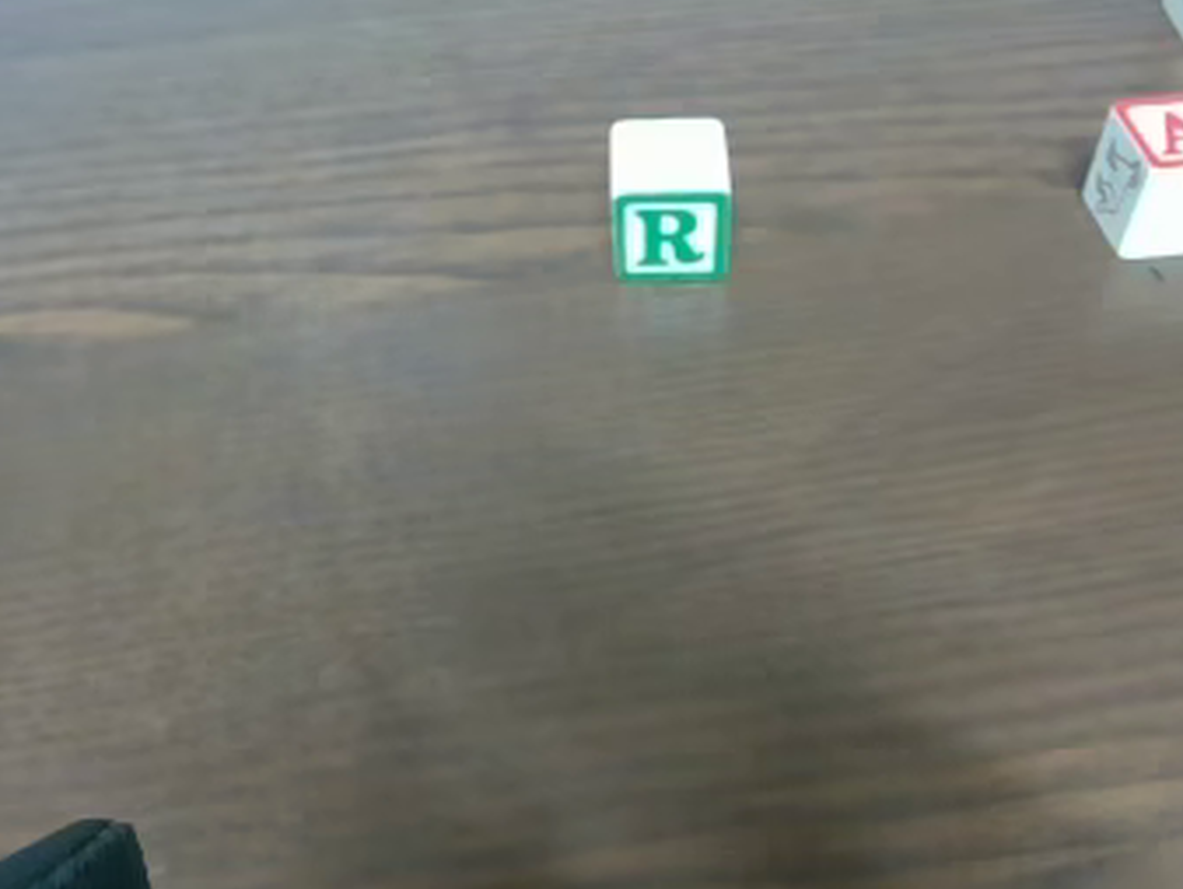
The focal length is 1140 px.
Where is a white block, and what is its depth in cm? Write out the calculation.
Location: (1170, 166)
Endpoints: (1170, 96), (1170, 253)
Span in pixels = 253 - 96 = 157 px
Actual span ~ 4.1 cm
Depth = focal length * actual span / span in pixels = 1140 * 4.1 / 157 = 29.8 cm
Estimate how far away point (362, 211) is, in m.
0.324
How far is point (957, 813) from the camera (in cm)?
21.5
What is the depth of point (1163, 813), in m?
0.214
